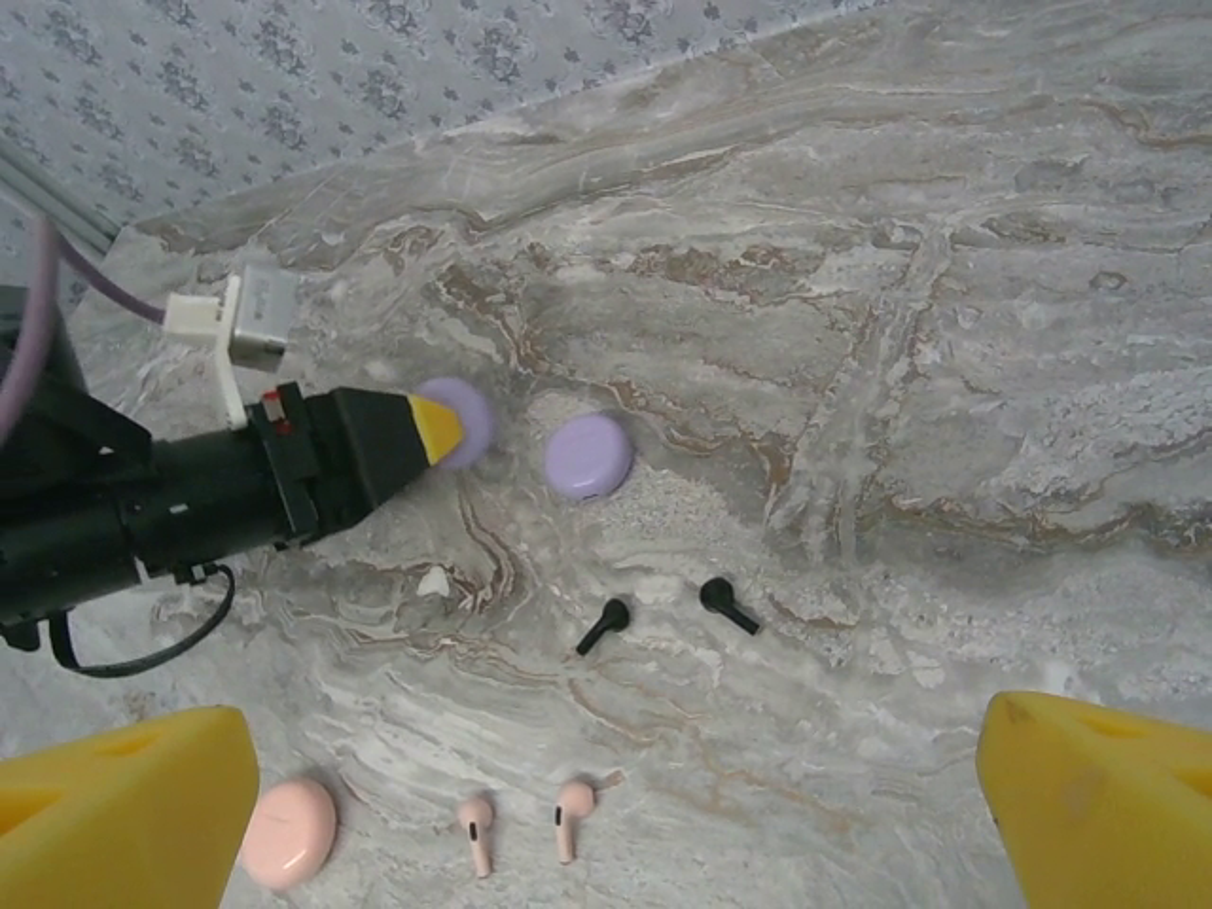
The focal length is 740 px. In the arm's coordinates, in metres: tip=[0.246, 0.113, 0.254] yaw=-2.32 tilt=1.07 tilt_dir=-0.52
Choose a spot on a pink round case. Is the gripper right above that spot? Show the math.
Pink round case: pixel (288, 834)
Going straight down, the gripper lands at: (852, 857)
Error right in the image ≈ -0.259 m
Error up in the image ≈ 0.014 m
Image right, in the arm's axes = (cos(yaw), sin(yaw)) = (cos(-2.32), sin(-2.32)) = (-0.681, -0.732)
Image up, in the arm's axes = (-sin(yaw), cos(yaw)) = (0.732, -0.681)
Move = error right * image right + error up * image up = -0.259 * (-0.681, -0.732) + 0.014 * (0.732, -0.681) = (0.187, 0.180) m
Target = tip + move = (0.246, 0.113) + (0.187, 0.180) = (0.433, 0.293) m
Distance to move = sqrt(0.187^2 + 0.180^2) = 0.260 m
Lined up (within 0.02 m)? 0.260 >= 0.02, so no
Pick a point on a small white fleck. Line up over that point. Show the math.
Small white fleck: pixel (434, 584)
Going straight down, the gripper lands at: (852, 857)
Error right in the image ≈ -0.204 m
Error up in the image ≈ 0.140 m
Image right, in the arm's axes = (cos(yaw), sin(yaw)) = (cos(-2.32), sin(-2.32)) = (-0.681, -0.732)
Image up, in the arm's axes = (-sin(yaw), cos(yaw)) = (0.732, -0.681)
Move = error right * image right + error up * image up = -0.204 * (-0.681, -0.732) + 0.140 * (0.732, -0.681) = (0.241, 0.054) m
Target = tip + move = (0.246, 0.113) + (0.241, 0.054) = (0.487, 0.167) m
Distance to move = sqrt(0.241^2 + 0.054^2) = 0.247 m
Lined up before the move (within 0.02 m)? 0.247 >= 0.02, so no
